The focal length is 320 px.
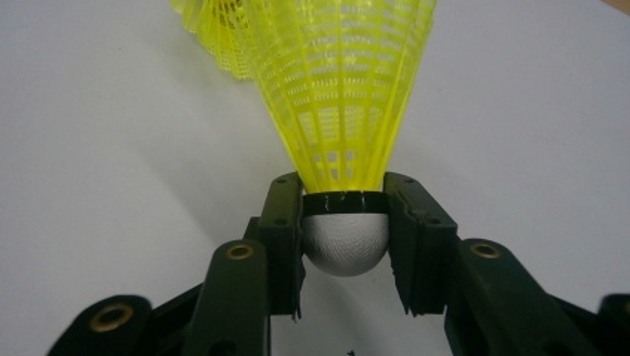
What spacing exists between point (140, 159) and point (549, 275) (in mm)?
193

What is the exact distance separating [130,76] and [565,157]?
0.808 ft

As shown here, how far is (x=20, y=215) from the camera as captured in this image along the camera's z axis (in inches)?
5.10

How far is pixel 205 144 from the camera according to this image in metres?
0.158

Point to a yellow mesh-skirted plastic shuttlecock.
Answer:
[345,111]

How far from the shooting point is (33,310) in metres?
0.114

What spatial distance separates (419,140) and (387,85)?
96 mm

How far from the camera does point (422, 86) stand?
19.8cm

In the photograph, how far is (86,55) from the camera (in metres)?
0.178

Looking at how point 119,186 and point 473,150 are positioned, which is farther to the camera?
point 473,150

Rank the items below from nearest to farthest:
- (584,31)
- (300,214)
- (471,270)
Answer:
(471,270) → (300,214) → (584,31)

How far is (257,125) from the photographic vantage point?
0.167 metres

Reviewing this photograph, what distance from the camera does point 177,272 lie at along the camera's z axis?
0.126 metres

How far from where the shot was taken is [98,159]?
5.77 inches

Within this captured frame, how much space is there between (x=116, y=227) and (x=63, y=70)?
10.1 cm

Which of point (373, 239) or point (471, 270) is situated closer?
point (471, 270)

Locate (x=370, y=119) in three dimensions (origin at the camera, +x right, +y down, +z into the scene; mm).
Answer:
(16, -16, 90)

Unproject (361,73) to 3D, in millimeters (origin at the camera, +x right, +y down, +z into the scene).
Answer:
(13, -28, 86)
